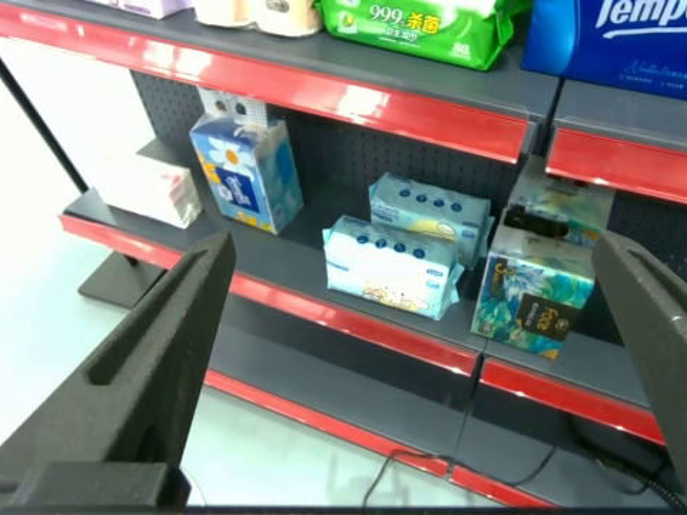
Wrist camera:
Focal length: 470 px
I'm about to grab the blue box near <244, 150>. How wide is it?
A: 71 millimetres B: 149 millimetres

B: 149 millimetres

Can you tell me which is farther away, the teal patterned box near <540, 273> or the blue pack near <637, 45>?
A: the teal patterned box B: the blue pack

A: the teal patterned box

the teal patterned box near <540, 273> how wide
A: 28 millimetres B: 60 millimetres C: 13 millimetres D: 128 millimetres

D: 128 millimetres

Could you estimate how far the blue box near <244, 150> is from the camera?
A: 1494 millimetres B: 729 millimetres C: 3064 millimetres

B: 729 millimetres

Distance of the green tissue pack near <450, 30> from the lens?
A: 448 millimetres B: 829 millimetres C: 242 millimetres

A: 448 millimetres

